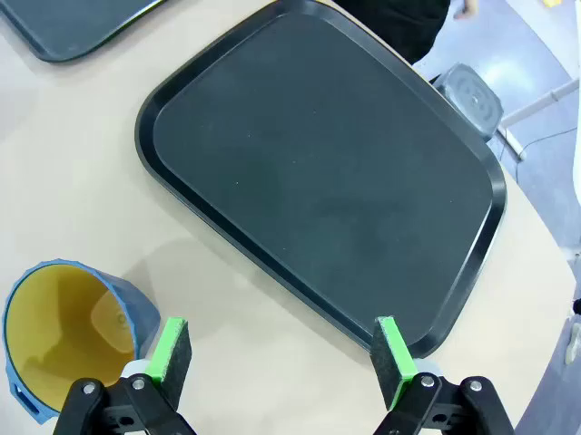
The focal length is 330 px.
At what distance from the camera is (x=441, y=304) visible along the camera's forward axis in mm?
292

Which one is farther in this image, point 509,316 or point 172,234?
point 509,316

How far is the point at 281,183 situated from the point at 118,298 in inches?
6.80

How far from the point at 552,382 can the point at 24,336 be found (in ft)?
7.411

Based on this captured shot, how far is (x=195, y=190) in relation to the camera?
256 millimetres

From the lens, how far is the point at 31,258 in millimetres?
216

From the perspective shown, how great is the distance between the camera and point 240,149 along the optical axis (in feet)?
0.884

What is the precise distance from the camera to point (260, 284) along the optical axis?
0.851 ft

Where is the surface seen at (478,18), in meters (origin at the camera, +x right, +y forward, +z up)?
(1.298, 1.679, 1.436)

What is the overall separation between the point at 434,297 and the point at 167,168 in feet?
0.882

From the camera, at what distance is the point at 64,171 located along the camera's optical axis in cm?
23.4

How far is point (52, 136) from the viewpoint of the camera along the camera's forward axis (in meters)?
0.234

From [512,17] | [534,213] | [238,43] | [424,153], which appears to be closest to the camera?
[238,43]

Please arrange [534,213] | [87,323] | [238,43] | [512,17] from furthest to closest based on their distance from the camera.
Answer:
[512,17]
[534,213]
[238,43]
[87,323]

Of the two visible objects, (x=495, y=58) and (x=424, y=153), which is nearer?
(x=424, y=153)

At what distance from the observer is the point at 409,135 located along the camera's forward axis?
315mm

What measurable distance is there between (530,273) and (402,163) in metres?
0.234

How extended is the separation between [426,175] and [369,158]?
0.218 feet

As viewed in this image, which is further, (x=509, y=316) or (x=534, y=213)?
(x=534, y=213)

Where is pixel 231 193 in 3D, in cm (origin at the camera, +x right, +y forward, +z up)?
(-4.9, 26.2, 2.6)

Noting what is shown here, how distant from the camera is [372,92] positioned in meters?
0.313

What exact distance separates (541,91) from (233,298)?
254.2 cm

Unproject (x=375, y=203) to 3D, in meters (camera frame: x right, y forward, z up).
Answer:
(0.076, 0.292, 0.020)
